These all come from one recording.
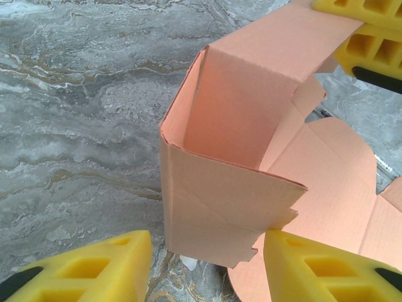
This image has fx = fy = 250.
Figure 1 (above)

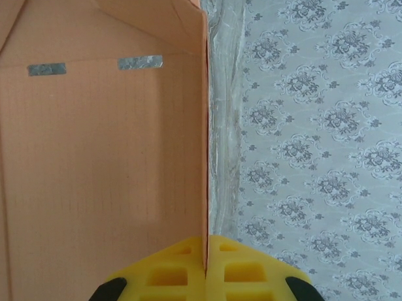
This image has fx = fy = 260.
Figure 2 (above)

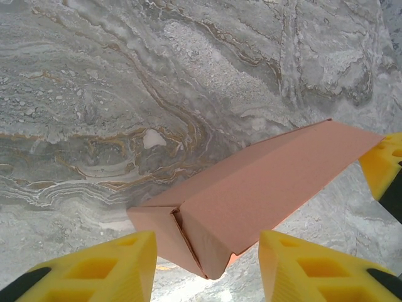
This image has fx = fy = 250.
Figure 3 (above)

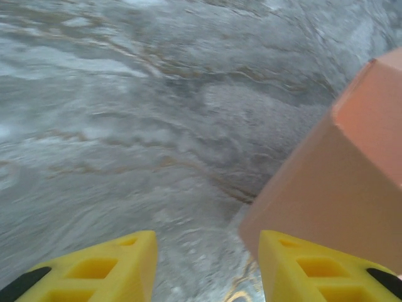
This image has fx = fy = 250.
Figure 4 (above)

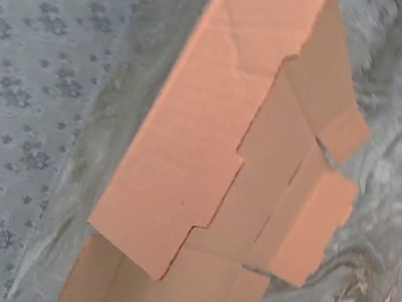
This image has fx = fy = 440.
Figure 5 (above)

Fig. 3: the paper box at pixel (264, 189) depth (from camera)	14 cm
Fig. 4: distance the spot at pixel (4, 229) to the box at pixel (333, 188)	14 cm
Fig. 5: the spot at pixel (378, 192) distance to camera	40 cm
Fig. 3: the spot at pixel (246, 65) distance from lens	30 cm
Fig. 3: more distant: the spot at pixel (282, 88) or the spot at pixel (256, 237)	the spot at pixel (282, 88)
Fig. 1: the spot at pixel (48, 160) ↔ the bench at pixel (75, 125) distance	3 cm
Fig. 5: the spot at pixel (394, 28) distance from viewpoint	47 cm
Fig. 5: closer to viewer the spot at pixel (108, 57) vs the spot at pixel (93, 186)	the spot at pixel (93, 186)
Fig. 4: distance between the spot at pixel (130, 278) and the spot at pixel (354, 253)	8 cm
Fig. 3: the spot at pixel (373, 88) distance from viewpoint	46 cm
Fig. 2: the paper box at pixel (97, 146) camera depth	14 cm
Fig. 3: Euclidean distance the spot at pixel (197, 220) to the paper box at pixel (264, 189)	4 cm
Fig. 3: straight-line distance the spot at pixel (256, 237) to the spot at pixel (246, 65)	24 cm
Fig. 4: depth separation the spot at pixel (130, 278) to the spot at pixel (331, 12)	29 cm
